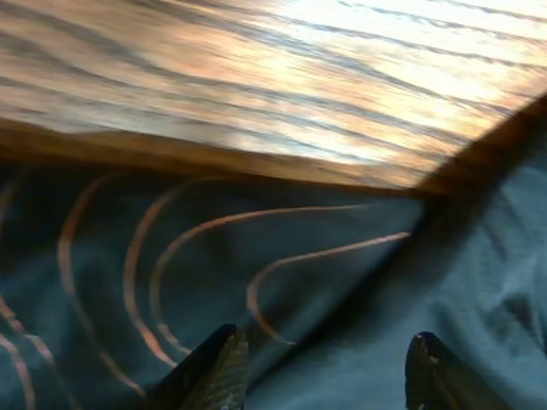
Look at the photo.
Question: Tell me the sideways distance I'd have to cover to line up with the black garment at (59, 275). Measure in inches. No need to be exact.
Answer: 2 inches left, approximately.

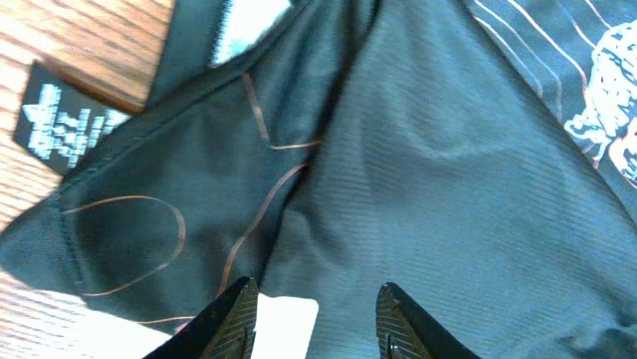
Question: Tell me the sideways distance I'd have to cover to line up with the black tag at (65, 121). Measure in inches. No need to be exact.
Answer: 3 inches left, approximately.

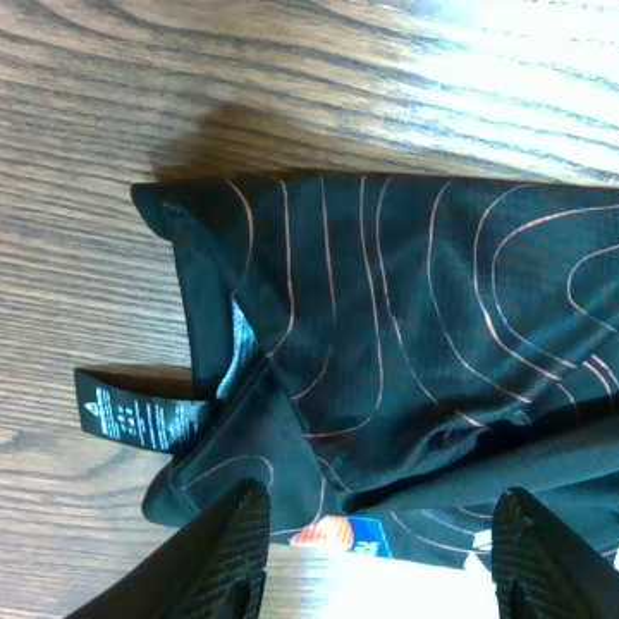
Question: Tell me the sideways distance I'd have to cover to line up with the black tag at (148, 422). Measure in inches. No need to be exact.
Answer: 3 inches left, approximately.

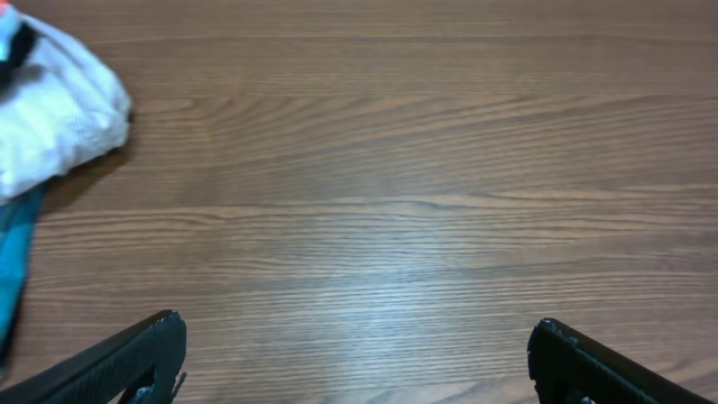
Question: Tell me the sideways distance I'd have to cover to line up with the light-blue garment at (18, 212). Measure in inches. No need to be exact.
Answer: 11 inches left, approximately.

